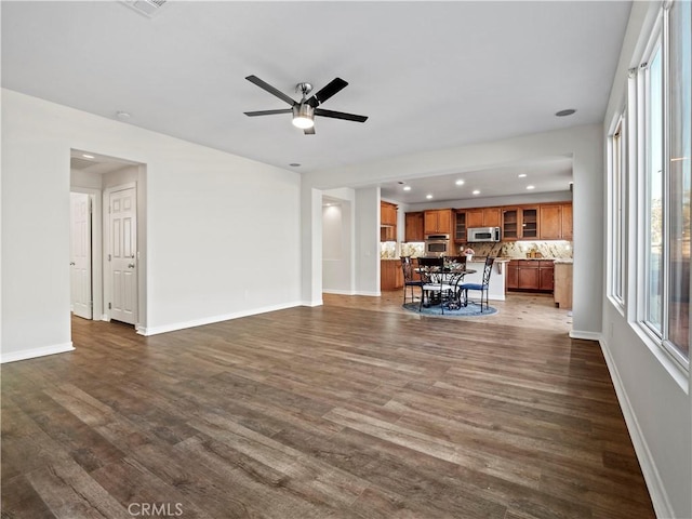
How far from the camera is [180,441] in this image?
6.67 feet

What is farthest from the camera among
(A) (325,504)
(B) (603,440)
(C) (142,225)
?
(C) (142,225)

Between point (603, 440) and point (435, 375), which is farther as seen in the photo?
point (435, 375)

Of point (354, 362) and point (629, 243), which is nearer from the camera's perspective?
point (629, 243)

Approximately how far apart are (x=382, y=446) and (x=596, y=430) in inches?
53.4

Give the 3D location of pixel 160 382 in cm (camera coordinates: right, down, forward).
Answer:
(-161, 106, 297)

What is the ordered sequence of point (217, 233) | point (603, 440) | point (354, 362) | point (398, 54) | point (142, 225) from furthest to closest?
point (217, 233) → point (142, 225) → point (354, 362) → point (398, 54) → point (603, 440)

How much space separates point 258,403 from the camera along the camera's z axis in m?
2.54

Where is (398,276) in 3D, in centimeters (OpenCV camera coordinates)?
(152, 48, 989)

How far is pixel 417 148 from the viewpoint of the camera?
17.8 ft

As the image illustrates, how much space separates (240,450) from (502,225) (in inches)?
388

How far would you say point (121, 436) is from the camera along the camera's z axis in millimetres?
2092

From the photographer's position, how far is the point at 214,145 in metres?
5.25

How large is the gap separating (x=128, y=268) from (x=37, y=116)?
233 cm

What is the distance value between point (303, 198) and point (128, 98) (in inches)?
151

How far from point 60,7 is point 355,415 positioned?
344 cm

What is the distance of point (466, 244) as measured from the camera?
1095 cm

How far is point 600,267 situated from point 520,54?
294 cm

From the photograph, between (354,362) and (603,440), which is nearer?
(603,440)

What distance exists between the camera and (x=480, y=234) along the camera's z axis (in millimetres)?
10195

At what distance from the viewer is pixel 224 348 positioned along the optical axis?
157 inches

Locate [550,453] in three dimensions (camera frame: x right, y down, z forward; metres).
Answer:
(1.13, 1.07, 1.89)

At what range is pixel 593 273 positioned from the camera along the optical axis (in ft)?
14.4
